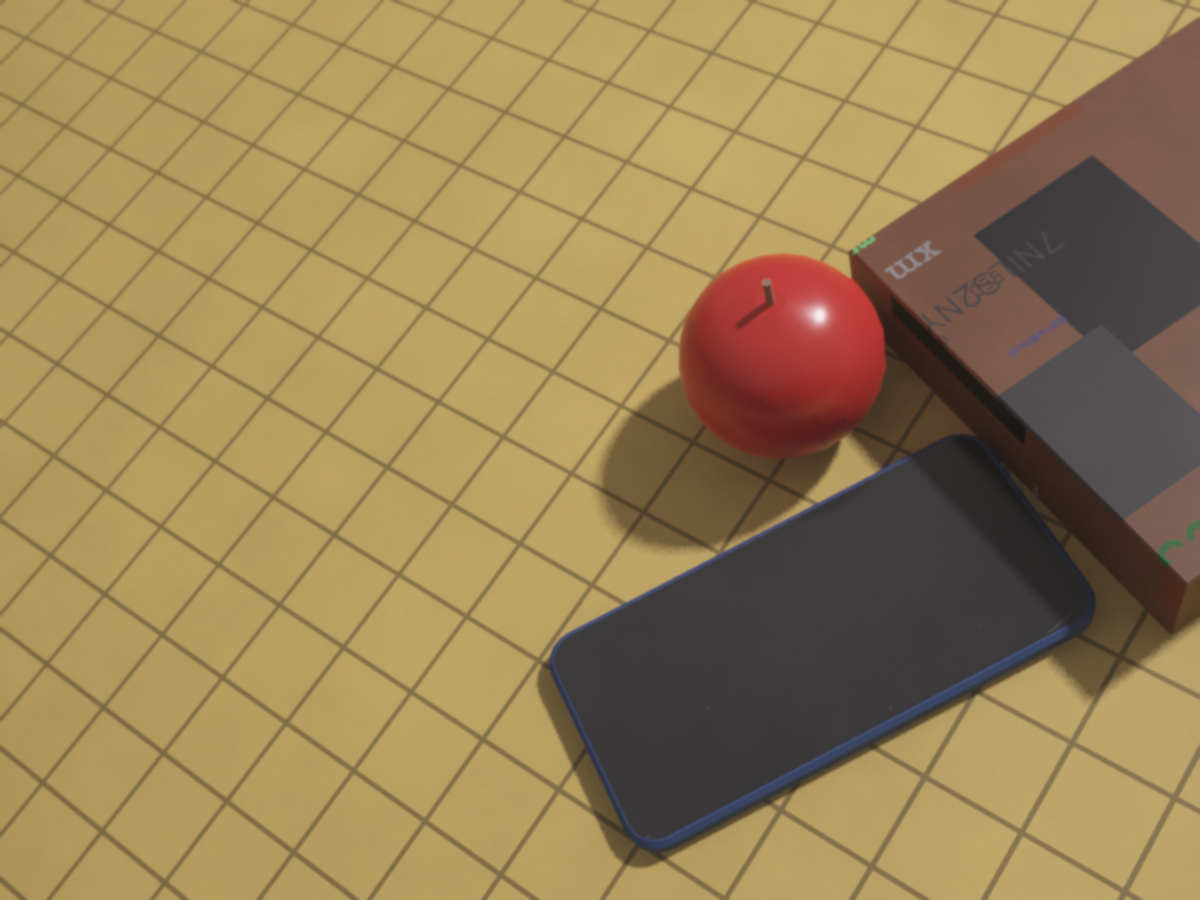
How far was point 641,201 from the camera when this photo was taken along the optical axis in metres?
0.51

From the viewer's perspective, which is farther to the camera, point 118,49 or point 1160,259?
point 118,49

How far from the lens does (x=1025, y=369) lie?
0.41 metres

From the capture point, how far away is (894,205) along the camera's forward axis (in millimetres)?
490

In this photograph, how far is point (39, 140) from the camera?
59.7 cm

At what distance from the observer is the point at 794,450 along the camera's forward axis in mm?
424

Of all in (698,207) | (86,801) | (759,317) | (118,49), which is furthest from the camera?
(118,49)

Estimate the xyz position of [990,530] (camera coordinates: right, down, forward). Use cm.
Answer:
(11.3, 2.3, 41.7)

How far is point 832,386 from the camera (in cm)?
41.0

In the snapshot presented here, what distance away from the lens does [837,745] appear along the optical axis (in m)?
0.40

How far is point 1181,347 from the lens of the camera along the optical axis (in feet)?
1.32

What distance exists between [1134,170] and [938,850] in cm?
21.0

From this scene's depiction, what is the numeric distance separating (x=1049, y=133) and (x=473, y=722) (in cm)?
25.3

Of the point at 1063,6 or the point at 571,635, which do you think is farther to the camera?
the point at 1063,6

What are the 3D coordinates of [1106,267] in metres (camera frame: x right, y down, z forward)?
(0.148, -0.053, 0.421)

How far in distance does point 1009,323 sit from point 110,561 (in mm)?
301

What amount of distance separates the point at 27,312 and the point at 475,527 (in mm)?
214
